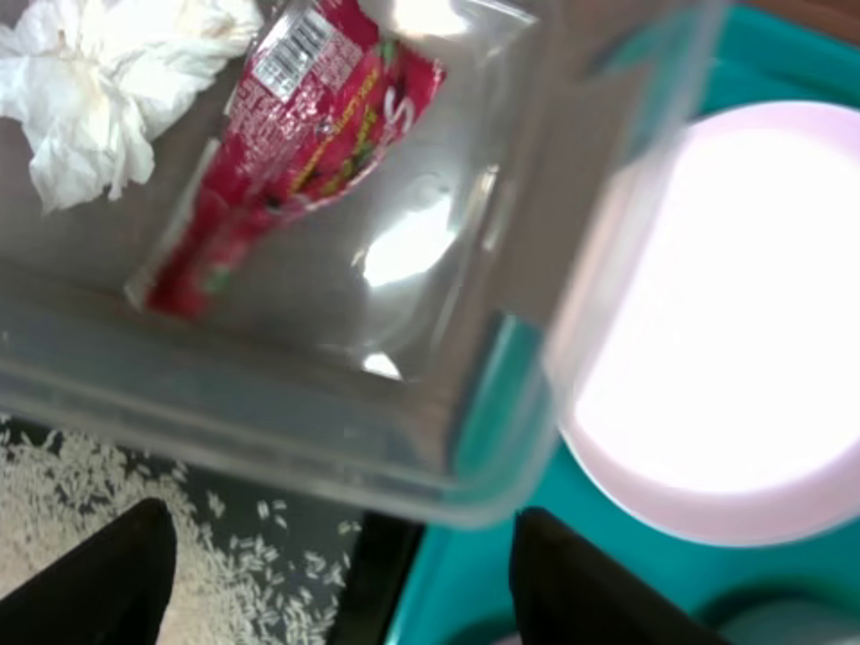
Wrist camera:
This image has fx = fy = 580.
Fingertips: closer than 10 inches to the red wrapper at column 337, row 88?
Yes.

quick one: wrist camera frame, up or down for the fingers to point at the teal tray at column 780, row 61
Tell me briefly.
Up, as the camera sees it.

how much left or right till im lined up with the teal tray at column 780, row 61
Measure in inches. Tell me briefly.
Approximately 7.1 inches to the right.

In the direction the gripper is pointing, how far off is the teal tray at column 780, row 61, in inches? Tell me briefly.
Roughly 7.5 inches.

